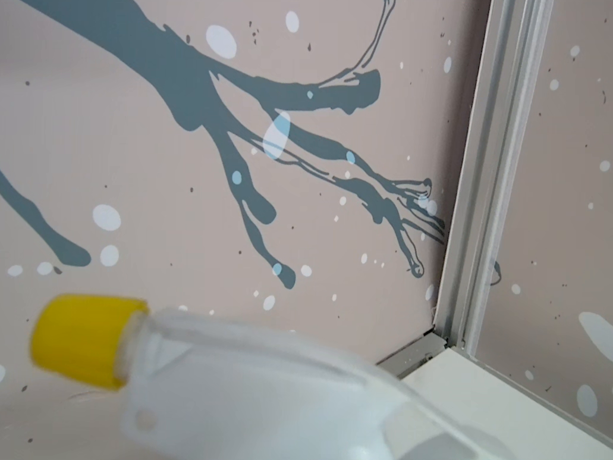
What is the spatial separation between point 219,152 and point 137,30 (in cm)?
7.3

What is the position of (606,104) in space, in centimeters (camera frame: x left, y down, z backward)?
(-25.1, -9.8, -30.7)

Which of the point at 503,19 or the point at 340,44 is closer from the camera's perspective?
the point at 340,44

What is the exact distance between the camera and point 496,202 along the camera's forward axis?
1.274 feet

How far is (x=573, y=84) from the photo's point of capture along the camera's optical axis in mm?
325

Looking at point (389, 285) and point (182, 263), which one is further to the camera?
point (389, 285)

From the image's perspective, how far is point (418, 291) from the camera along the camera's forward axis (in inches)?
17.17

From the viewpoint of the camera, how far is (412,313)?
43.5cm

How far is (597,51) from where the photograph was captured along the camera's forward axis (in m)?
0.306

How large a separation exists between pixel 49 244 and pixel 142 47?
0.343 feet

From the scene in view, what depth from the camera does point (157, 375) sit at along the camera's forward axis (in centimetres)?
7.0

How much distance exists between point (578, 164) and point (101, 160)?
364 millimetres

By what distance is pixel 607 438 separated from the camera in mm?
342

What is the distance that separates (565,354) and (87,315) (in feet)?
1.401

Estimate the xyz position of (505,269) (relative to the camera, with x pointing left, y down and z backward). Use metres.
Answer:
(-0.214, 0.040, -0.402)

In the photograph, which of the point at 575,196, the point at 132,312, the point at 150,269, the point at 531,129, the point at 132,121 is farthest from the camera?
the point at 531,129

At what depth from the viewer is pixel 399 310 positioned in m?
0.420

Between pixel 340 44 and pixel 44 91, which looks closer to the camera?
pixel 44 91

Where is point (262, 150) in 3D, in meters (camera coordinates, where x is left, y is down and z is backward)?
(0.028, -0.050, -0.283)

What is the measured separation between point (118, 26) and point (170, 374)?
0.646 ft

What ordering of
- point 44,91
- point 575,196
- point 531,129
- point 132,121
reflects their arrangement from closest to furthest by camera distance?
point 44,91 → point 132,121 → point 575,196 → point 531,129

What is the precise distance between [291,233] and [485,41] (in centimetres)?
24.1

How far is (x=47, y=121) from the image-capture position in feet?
0.681
